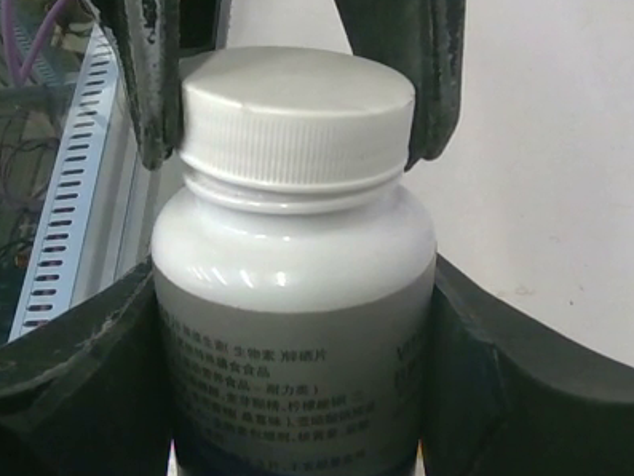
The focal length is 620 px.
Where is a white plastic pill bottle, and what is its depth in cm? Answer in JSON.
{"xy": [294, 321], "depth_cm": 9.2}
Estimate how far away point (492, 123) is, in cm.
44.3
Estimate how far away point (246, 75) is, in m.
0.10
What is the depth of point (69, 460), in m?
0.07
